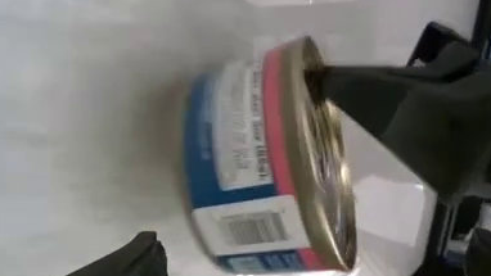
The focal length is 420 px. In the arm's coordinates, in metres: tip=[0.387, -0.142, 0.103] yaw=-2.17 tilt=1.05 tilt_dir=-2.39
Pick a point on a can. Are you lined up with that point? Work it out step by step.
Can: pixel (266, 170)
Spot straight below the gripper: (109, 177)
Offset right in the image: about 0.025 m
Offset up in the image: about 0.005 m
Image right, in the arm's axes = (cos(yaw), sin(yaw)) = (cos(-2.17), sin(-2.17)) = (-0.564, -0.826)
Image up, in the arm's axes = (-sin(yaw), cos(yaw)) = (0.826, -0.564)
Move = offset right * image right + offset up * image up = 0.025 * (-0.564, -0.826) + 0.005 * (0.826, -0.564) = (-0.010, -0.023) m
Target = tip + move = (0.387, -0.142) + (-0.010, -0.023) = (0.377, -0.165) m
Length of the move = sqrt((-0.010)^2 + (-0.023)^2) = 0.025 m
Lined up (within 0.02 m)? 0.025 >= 0.02, so no
